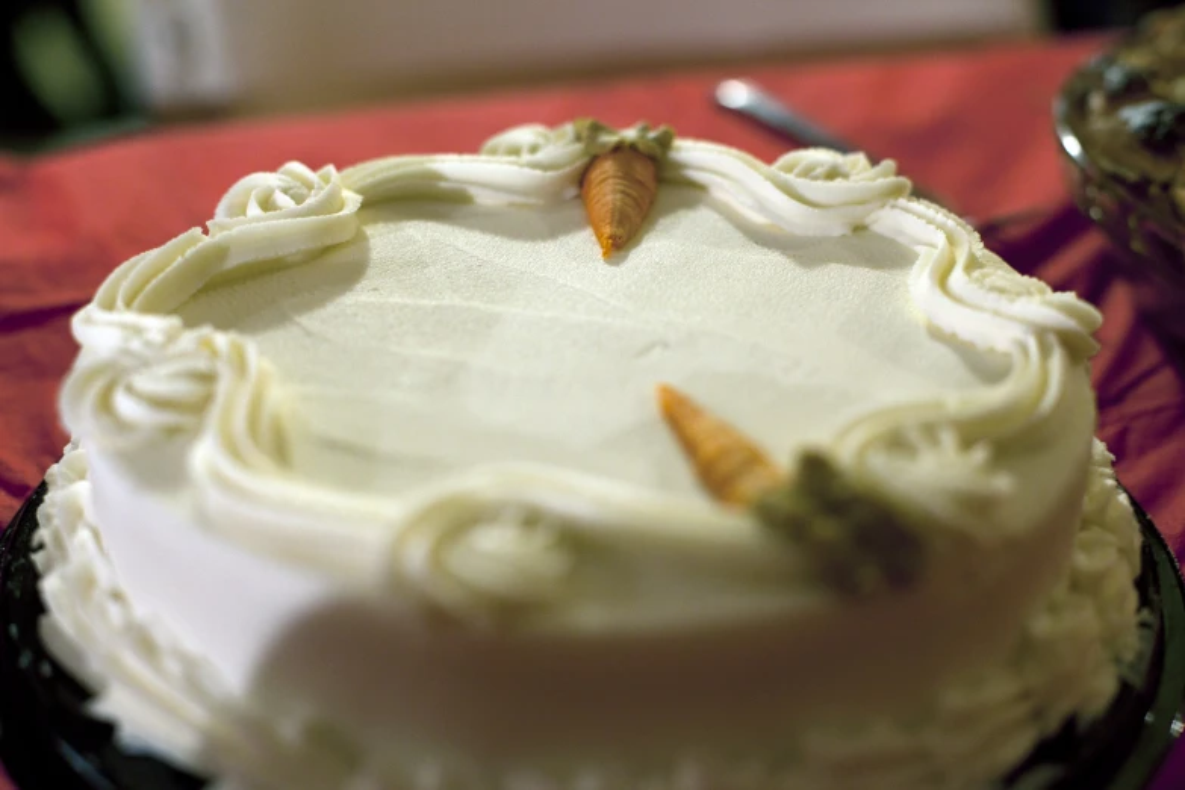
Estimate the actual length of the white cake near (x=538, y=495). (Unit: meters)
It measures roughly 0.24 m.
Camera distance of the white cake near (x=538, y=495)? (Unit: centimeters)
Close to 38 cm.
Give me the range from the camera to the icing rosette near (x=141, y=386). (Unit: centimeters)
It's roughly 42 cm from the lens.
